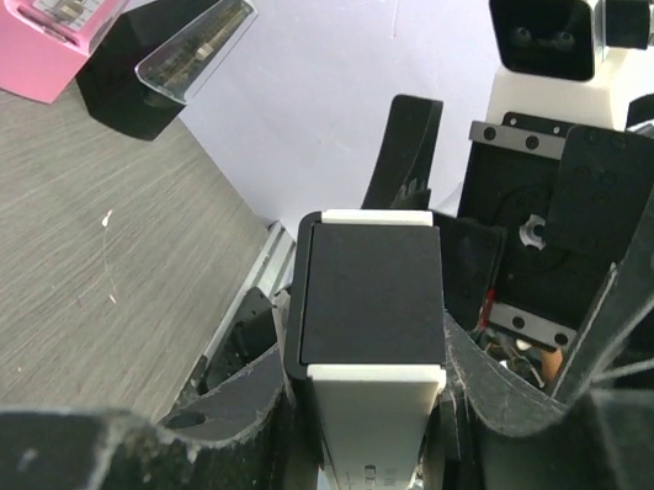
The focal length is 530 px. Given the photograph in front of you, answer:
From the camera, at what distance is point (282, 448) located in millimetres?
79

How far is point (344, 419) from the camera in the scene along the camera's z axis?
0.292 feet

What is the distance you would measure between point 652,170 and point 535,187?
0.049 m

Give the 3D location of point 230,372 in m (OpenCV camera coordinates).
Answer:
(-0.093, 0.126, 0.539)

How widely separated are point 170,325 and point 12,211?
0.160 meters

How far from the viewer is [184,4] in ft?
1.874

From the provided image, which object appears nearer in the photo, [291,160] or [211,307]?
[211,307]

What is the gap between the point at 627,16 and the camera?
0.182 meters

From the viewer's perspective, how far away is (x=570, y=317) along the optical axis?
0.719 feet

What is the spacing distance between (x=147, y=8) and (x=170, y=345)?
1.158 ft

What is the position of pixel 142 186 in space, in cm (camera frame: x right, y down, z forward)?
(-19.7, -6.3, 60.1)

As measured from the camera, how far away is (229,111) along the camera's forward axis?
0.792 meters

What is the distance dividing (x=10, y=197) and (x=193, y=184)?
0.914 ft

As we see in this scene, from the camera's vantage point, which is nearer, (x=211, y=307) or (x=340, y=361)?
(x=340, y=361)

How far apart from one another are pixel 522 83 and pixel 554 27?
0.101ft

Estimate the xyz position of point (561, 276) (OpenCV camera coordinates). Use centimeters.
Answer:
(10.1, 1.4, 21.9)

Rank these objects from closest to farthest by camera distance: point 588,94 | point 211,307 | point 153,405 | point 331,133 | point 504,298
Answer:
point 588,94
point 504,298
point 153,405
point 211,307
point 331,133

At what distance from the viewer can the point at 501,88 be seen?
0.226 metres

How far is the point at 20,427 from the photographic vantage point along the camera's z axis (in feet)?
0.117

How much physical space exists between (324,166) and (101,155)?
1.092ft

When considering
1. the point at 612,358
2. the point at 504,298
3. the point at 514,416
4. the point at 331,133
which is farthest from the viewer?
the point at 331,133

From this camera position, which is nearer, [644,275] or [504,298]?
[644,275]

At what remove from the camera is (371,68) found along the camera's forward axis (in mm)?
750
